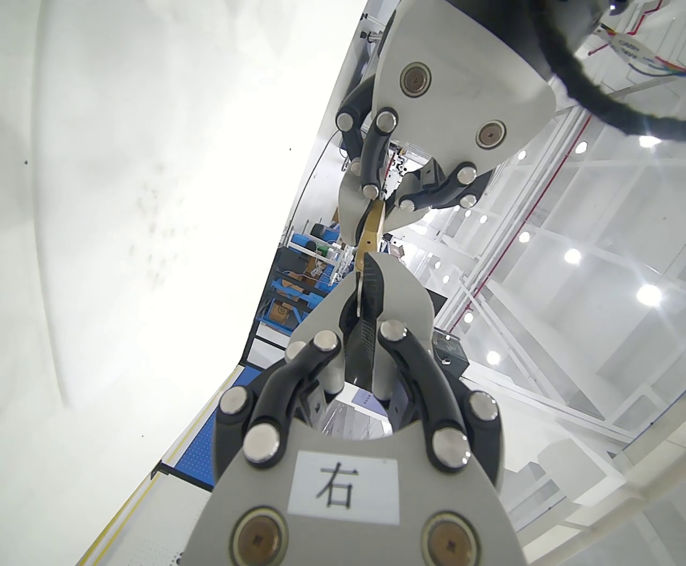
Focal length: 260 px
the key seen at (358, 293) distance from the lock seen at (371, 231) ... 1.6 inches
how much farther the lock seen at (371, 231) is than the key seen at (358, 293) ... 1.0 inches
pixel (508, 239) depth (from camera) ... 223.2 inches
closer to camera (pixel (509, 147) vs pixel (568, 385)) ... Pixel (509, 147)
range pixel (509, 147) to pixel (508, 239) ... 261.1 inches
